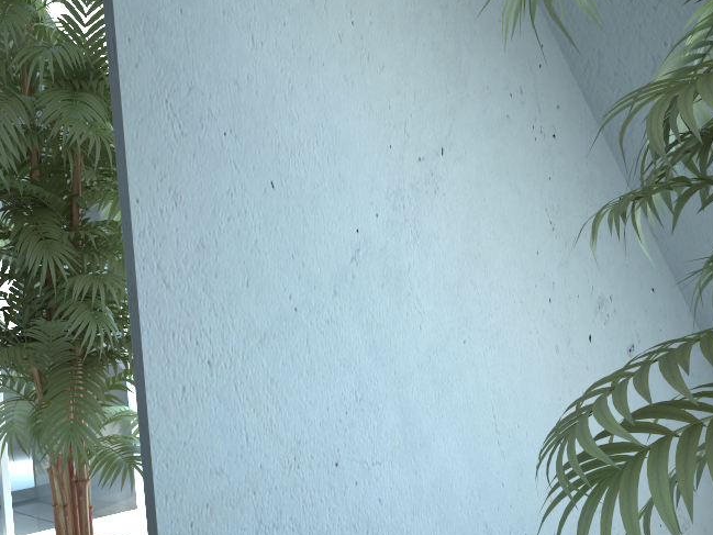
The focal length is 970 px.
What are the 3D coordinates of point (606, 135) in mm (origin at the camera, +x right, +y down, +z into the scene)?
(615, -323, 2434)

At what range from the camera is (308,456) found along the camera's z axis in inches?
68.1

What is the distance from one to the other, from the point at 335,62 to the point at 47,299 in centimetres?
73

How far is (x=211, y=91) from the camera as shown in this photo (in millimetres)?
1649

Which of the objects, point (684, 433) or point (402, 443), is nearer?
point (684, 433)

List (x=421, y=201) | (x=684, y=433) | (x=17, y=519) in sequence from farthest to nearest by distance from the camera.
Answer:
(x=421, y=201), (x=17, y=519), (x=684, y=433)

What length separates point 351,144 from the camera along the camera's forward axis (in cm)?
186

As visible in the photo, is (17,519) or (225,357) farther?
(225,357)

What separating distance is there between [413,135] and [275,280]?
0.47 metres

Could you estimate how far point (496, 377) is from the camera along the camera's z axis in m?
2.09

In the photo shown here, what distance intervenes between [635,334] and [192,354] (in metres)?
1.32

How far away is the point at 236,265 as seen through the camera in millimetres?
1656

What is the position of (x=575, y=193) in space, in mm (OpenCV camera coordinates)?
(518, -174, 2341)

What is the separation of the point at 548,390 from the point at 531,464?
0.17 m

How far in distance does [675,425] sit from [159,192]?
161 centimetres

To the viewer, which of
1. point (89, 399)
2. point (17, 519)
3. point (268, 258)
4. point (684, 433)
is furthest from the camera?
point (268, 258)

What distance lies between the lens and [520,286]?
7.13 feet

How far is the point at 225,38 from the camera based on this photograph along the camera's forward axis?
1678 millimetres

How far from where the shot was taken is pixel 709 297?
2592 millimetres

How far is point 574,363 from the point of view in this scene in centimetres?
229

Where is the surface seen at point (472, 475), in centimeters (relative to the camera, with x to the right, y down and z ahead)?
(24, 43, 202)

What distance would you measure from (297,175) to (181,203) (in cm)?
26
